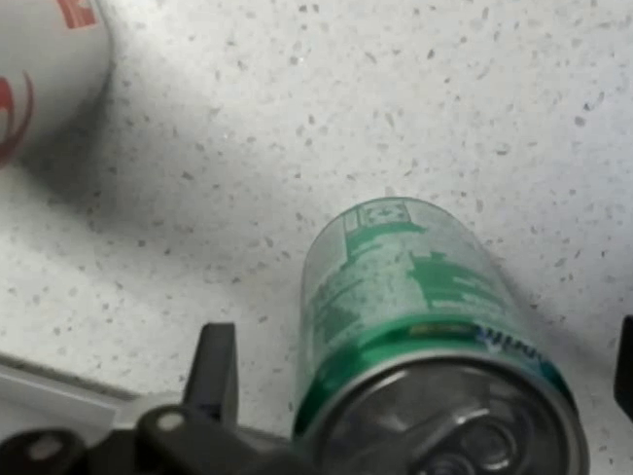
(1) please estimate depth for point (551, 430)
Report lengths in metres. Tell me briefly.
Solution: The distance from the camera to point (551, 430) is 0.132 metres.
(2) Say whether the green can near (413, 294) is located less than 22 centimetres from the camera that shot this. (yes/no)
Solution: Yes
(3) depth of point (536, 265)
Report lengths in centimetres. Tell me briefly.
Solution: Along the camera's viewing axis, point (536, 265) is 22.9 centimetres out.
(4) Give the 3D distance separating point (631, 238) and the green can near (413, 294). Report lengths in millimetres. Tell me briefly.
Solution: The vector from point (631, 238) to the green can near (413, 294) has a length of 110 millimetres.
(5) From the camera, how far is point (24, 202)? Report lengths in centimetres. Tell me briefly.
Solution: Point (24, 202) is at a depth of 22.4 centimetres.
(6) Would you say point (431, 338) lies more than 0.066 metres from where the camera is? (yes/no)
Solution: Yes
